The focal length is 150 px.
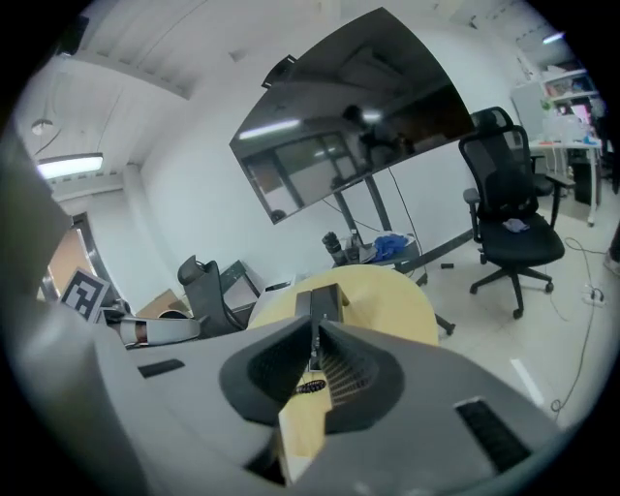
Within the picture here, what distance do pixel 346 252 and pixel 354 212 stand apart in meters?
0.455

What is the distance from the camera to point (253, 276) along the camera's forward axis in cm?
141.9

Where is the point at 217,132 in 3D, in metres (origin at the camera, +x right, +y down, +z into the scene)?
(-0.845, -1.018, 0.972)

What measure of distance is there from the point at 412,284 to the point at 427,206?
3.606 feet

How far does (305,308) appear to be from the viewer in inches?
12.75

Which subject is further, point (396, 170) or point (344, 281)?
point (396, 170)

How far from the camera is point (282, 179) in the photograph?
77.1 cm

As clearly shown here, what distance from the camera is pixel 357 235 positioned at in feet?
2.545

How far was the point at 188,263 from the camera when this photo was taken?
870 millimetres

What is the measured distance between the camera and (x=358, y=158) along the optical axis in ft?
1.785

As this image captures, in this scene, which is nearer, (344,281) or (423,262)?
(344,281)

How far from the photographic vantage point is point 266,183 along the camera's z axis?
83.4 centimetres

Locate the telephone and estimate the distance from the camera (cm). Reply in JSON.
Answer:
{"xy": [324, 298], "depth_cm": 31.3}

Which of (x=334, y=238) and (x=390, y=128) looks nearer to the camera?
(x=390, y=128)

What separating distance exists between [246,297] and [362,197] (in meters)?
1.498

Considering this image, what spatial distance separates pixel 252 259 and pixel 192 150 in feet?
4.152

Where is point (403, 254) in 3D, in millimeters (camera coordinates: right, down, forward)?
(405, 38, 581)

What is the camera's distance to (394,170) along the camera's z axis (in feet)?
3.146
